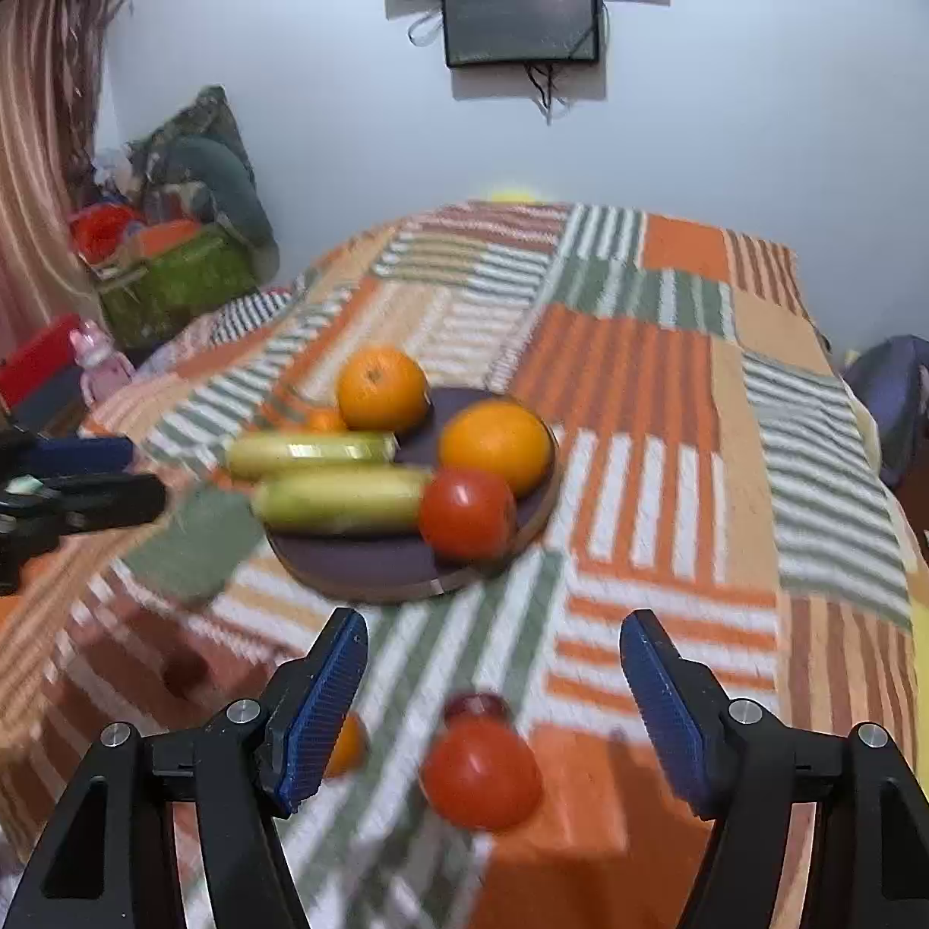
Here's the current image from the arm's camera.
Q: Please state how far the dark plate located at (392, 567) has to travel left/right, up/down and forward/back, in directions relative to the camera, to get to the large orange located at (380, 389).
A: left by 2.1 centimeters, up by 11.3 centimeters, forward by 5.4 centimeters
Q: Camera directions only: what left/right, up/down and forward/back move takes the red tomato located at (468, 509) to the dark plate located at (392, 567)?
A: left by 4.4 centimeters, down by 3.3 centimeters, forward by 3.6 centimeters
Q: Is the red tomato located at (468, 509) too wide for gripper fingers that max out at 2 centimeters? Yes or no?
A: yes
